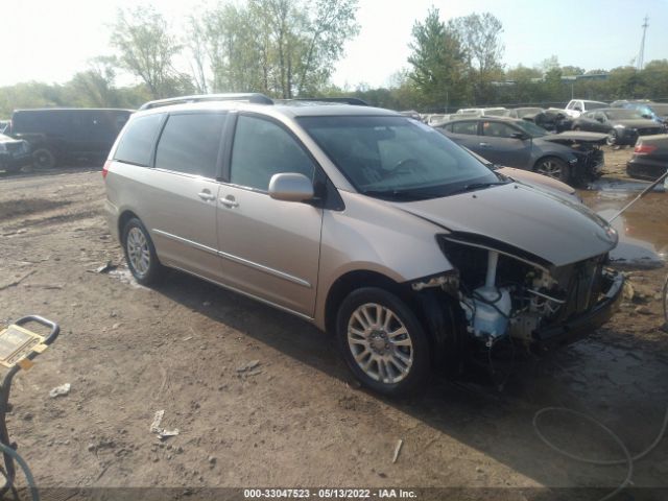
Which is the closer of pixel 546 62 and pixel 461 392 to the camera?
pixel 461 392

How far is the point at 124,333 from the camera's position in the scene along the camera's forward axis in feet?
13.9

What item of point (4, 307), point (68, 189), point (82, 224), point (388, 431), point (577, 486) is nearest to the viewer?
point (577, 486)

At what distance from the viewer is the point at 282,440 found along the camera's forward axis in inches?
110

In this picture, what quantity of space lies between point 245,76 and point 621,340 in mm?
34629

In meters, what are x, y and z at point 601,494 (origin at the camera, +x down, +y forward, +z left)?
(1.18, 2.35, -1.29)

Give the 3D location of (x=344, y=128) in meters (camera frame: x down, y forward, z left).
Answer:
(-0.94, 3.76, -0.08)

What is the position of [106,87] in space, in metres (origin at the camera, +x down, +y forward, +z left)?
(-15.55, 46.28, 21.61)

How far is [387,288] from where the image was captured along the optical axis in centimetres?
297

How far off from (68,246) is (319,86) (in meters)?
30.7

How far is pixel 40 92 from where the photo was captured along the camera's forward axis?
171ft

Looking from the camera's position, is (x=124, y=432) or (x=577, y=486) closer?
(x=577, y=486)

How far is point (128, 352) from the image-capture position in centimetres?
391

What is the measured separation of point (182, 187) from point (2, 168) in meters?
16.0

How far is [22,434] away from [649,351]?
4.30m

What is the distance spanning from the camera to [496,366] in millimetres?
2865

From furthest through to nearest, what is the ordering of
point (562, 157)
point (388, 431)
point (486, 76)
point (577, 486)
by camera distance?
point (486, 76) > point (562, 157) > point (388, 431) > point (577, 486)

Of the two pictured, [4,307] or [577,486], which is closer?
[577,486]

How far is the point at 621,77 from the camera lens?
40.4 meters

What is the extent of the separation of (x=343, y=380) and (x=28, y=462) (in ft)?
6.30

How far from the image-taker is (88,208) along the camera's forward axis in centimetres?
971

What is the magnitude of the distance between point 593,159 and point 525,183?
7833mm

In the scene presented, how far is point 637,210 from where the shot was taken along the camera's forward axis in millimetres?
8422
